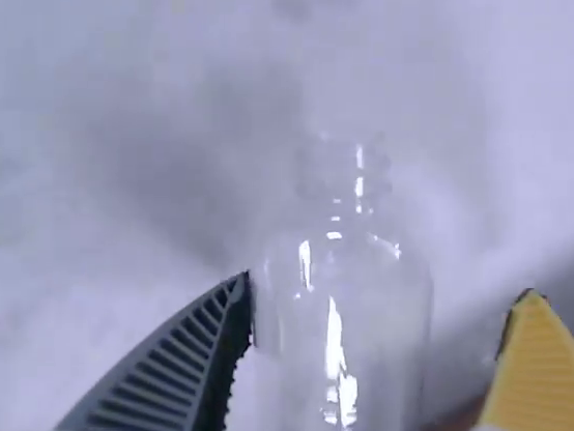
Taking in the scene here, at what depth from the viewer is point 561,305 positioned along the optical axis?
0.16m

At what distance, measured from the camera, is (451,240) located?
0.15m

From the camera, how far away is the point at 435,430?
16.8 cm

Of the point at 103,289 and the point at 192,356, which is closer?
the point at 192,356

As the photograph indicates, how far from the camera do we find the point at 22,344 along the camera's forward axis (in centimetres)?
12.3

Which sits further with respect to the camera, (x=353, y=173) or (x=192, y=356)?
(x=353, y=173)

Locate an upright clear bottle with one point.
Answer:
(343,327)

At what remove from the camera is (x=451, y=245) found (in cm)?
14.7

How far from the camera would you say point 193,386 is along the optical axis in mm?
87

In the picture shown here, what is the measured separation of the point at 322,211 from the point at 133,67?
0.06 meters

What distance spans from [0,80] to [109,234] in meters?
0.04

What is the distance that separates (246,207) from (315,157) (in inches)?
0.91

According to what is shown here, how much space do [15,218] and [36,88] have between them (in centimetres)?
3.2

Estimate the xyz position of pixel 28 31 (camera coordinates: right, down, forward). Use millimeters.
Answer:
(-57, -41, 103)

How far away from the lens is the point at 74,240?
0.388 feet

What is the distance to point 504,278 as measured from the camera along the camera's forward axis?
0.15 meters

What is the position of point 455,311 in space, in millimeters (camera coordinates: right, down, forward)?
(55, 31, 154)
